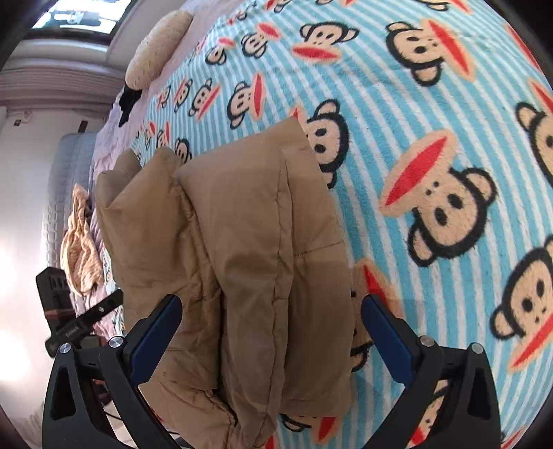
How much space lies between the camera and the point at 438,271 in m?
0.105

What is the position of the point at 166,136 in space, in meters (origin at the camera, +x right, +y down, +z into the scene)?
(-0.217, -0.206, 0.369)

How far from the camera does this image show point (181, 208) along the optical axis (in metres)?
0.119

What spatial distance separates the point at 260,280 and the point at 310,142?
13.4 centimetres

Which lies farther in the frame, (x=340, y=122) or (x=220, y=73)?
(x=220, y=73)

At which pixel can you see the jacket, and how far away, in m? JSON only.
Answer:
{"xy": [241, 241], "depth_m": 0.097}

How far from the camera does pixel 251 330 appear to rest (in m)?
0.097

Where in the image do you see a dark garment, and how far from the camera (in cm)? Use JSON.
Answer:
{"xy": [127, 102], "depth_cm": 69.3}

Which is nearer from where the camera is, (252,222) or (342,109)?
(252,222)

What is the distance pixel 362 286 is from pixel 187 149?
31.5 cm

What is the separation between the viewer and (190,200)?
11.7 centimetres

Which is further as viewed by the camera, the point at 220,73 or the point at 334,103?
the point at 220,73

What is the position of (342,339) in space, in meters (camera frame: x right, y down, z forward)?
(0.045, 0.065, 0.117)

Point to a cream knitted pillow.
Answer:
(159, 45)

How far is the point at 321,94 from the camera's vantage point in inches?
6.34

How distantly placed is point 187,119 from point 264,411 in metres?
0.410

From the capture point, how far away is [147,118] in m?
0.444

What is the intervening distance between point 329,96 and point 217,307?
0.639ft

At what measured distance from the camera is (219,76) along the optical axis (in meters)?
0.267

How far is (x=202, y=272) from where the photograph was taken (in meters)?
0.125

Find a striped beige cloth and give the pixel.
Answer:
[80, 249]
